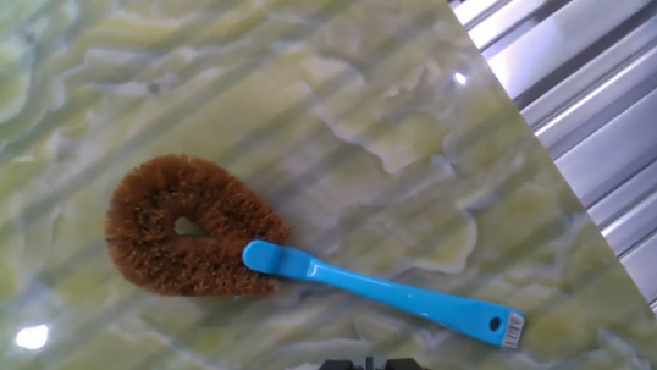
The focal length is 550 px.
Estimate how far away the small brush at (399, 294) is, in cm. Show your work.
Real size ≈ 18.1 cm
Opposite edges: (246, 247), (520, 332)
Apparent size = √((520 − 246)² + (332 − 247)²) = 287 px
Distance from the camera = focal length × real size / apparent size = 550 × 18.1 / 287 = 34.7 cm
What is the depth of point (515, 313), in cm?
35.7
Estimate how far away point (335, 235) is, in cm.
36.0
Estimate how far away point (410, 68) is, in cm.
36.2
